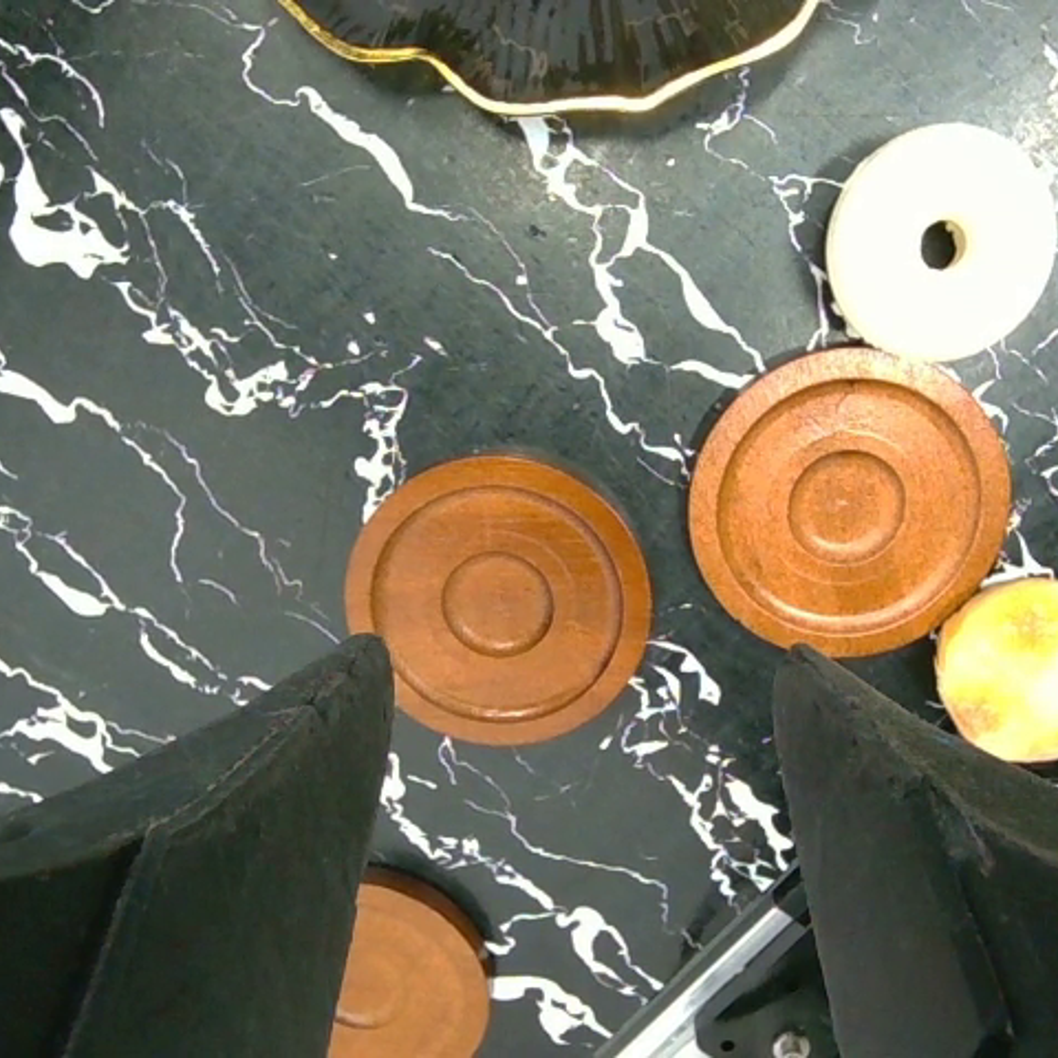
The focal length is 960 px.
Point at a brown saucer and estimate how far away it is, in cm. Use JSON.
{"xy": [854, 486], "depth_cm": 33.1}
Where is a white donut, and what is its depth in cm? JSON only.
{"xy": [951, 175], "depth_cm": 28.1}
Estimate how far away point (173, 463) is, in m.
0.341
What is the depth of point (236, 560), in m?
0.351
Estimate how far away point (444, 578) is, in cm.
34.2
